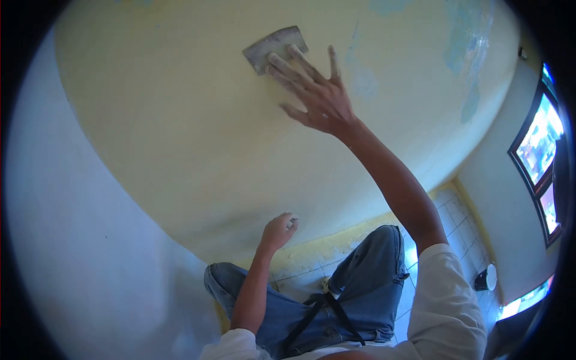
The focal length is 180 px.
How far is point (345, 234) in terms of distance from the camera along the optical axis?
118.6 cm

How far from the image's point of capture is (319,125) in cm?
32.8

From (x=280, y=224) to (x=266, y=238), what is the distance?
0.190 feet

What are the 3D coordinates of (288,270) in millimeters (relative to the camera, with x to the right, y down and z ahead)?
(8, 547, 1035)

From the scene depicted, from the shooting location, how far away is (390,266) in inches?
18.21

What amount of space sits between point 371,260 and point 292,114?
49.2 centimetres

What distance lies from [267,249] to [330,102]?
0.407 metres

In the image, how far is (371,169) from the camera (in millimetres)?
333

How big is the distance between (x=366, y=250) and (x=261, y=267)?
35.3cm

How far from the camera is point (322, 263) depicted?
3.500ft

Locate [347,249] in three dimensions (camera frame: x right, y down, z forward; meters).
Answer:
(0.409, 0.462, 1.127)

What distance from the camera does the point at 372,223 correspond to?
125.0cm

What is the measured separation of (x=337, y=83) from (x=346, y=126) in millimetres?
83

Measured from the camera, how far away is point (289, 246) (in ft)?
3.580

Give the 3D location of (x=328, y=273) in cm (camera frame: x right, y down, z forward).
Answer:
(26.1, 57.6, 103.0)

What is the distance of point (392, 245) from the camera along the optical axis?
0.498m

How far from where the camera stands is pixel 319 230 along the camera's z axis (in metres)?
1.059
